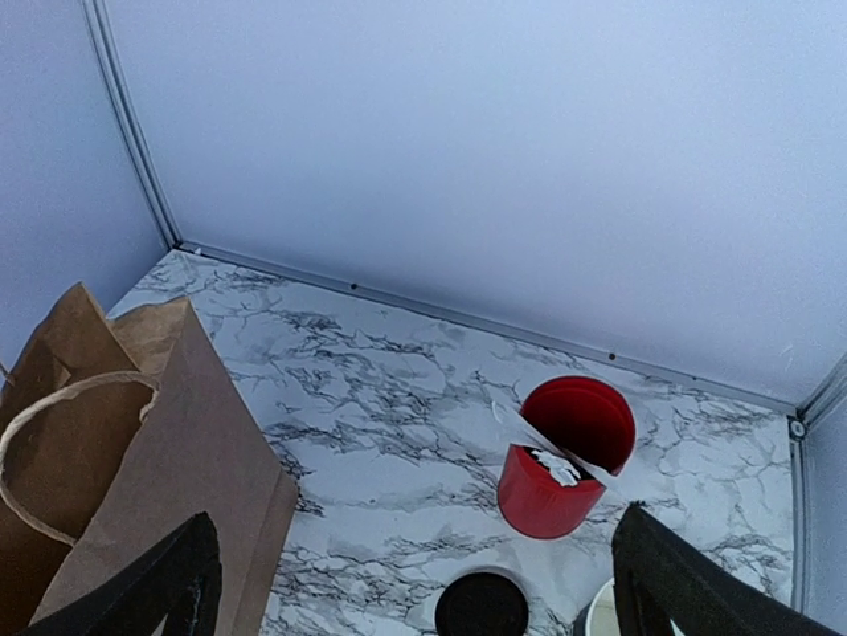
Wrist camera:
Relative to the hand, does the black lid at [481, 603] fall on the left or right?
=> right
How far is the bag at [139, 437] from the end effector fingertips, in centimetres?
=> 16.7
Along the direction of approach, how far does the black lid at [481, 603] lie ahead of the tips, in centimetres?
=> 14.8
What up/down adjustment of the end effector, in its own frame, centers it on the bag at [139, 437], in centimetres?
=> down by 5.1
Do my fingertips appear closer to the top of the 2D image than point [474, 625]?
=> yes
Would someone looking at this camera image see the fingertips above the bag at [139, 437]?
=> no
